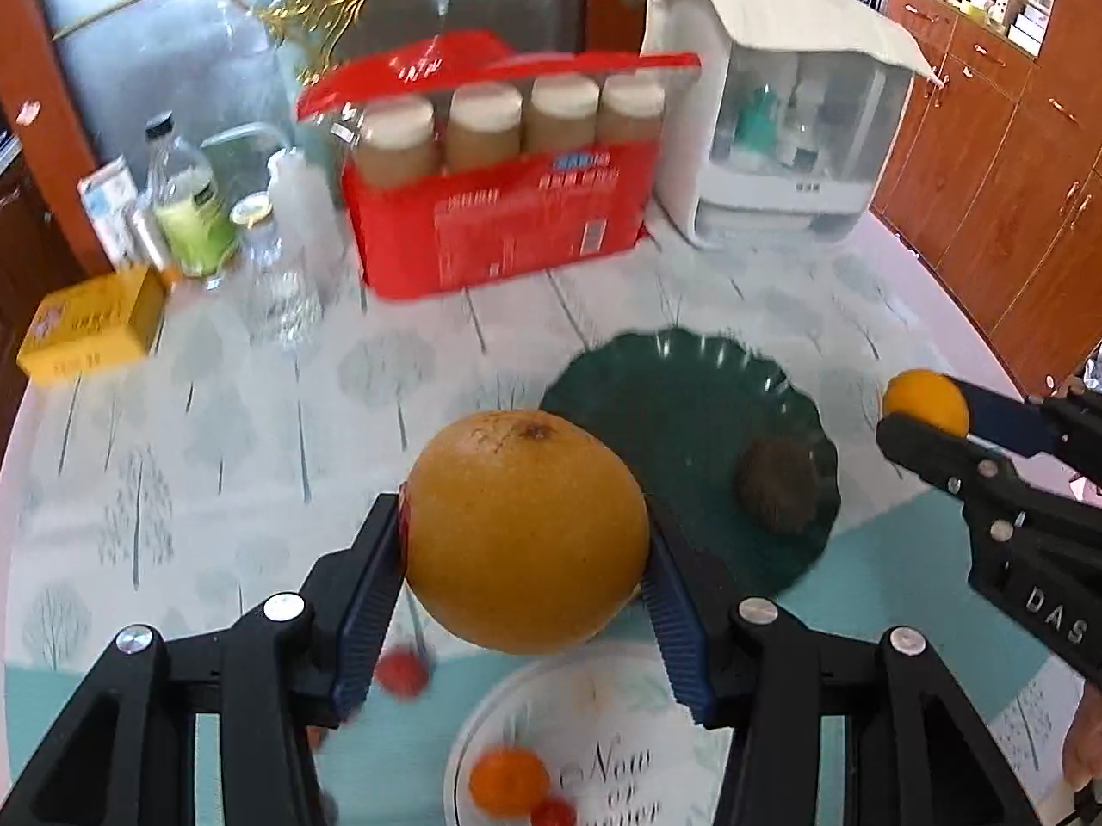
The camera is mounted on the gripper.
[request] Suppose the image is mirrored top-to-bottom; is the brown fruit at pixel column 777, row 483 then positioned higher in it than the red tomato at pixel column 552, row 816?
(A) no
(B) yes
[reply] A
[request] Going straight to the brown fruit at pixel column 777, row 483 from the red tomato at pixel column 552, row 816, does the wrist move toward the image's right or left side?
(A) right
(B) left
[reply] A
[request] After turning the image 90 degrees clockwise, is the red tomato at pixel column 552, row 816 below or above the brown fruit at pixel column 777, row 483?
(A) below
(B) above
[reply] B
